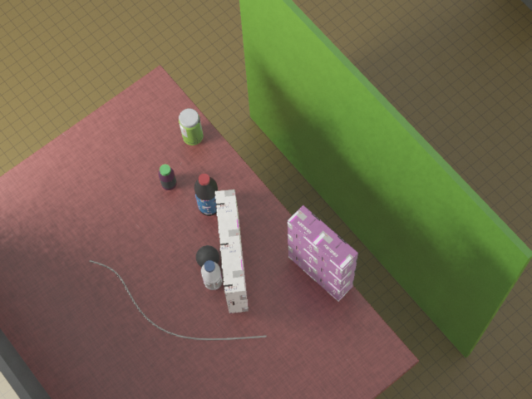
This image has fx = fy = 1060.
[INFO] more distant of the box at (321, 253) / the spot at (473, 374): spot at (473, 374)
[INFO] real distance the spot at (44, 217) to the bottle at (206, 194) (feet): 1.7
[INFO] depth gap the spot at (454, 298) vs the spot at (237, 262) (feet): 1.9
[INFO] 3D dist the spot at (473, 374) to the box at (321, 253) (feet): 3.9
[INFO] the bottle at (206, 194) camera depth (feet): 9.6
